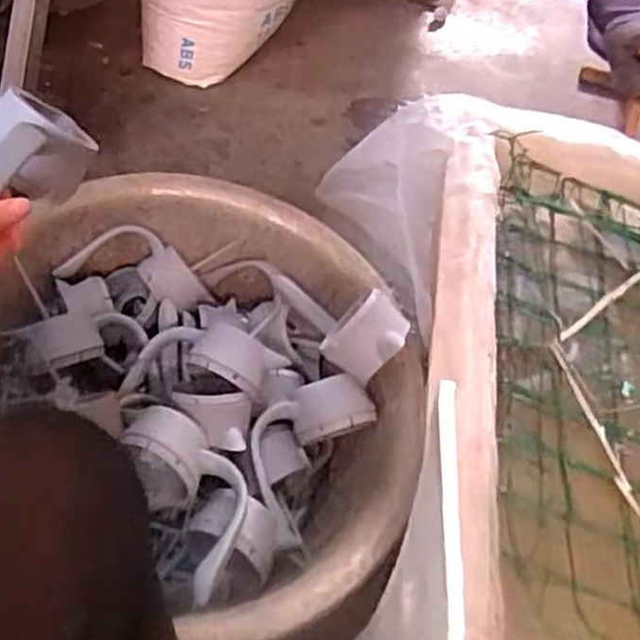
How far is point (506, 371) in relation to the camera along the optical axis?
2.838ft

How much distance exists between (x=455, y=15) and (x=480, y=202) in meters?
0.88

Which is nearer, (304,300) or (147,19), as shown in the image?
(304,300)

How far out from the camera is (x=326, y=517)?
3.055ft

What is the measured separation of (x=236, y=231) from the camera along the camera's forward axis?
1012 mm

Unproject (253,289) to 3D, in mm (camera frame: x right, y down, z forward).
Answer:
(-92, -42, 1035)

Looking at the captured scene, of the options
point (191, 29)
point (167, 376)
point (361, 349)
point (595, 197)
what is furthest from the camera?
point (191, 29)

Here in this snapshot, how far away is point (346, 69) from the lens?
4.799ft

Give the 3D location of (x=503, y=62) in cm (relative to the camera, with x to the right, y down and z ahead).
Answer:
(37.3, -53.0, 157.2)

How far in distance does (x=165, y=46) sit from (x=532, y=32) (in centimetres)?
81.5

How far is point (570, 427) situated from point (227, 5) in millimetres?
854

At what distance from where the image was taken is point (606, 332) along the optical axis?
3.061 ft

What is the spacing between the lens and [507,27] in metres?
1.64

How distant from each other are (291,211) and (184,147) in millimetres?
381

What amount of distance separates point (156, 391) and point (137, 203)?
0.808 ft

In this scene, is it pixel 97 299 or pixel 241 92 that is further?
pixel 241 92

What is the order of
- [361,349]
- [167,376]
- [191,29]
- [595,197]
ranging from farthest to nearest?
[191,29], [595,197], [167,376], [361,349]

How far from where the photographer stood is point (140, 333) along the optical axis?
0.94 metres

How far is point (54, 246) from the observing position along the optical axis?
3.158 ft

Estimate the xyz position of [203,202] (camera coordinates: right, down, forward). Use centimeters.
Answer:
(-15.6, -15.6, 99.8)

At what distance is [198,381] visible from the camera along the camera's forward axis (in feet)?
2.95

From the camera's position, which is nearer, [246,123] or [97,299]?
[97,299]
